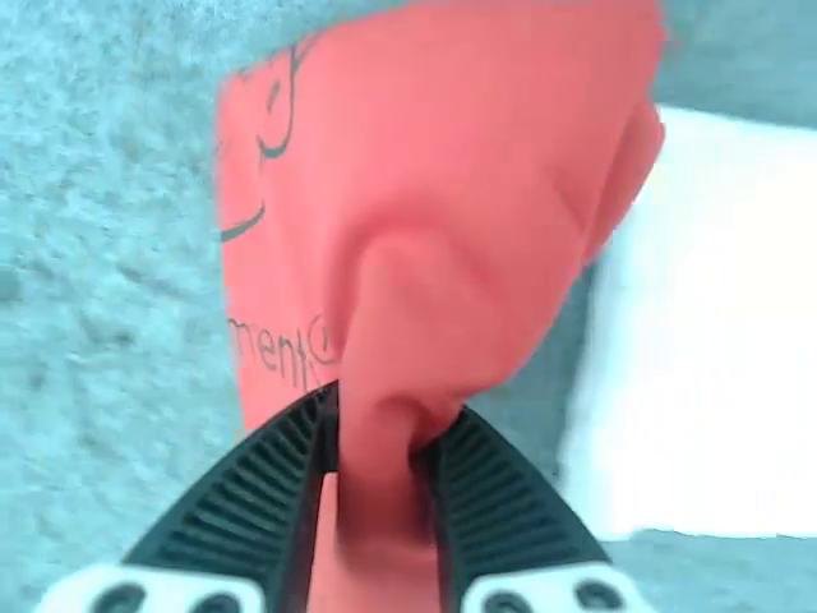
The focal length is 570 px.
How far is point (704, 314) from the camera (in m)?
0.234
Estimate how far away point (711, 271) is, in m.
0.230
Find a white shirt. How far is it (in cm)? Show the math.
Location: (715, 319)
Edge pixels: (686, 111), (686, 533)
Size in the image = 533 - 111 = 422 px
True size: about 18.0 cm
Depth = focal length * true size / size in the image = 570 * 18.0 / 422 = 24.3 cm
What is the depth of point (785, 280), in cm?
23.0
